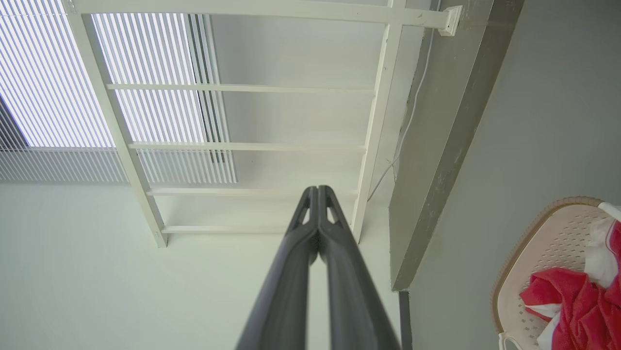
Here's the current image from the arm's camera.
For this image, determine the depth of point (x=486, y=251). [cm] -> 61.1 cm
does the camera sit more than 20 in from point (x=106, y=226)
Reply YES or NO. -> YES
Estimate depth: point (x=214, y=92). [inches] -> 32.6 in
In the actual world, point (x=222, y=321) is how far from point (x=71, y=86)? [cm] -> 115.6 cm
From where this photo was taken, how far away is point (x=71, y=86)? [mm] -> 933 mm
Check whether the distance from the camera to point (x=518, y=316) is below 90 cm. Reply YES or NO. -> YES
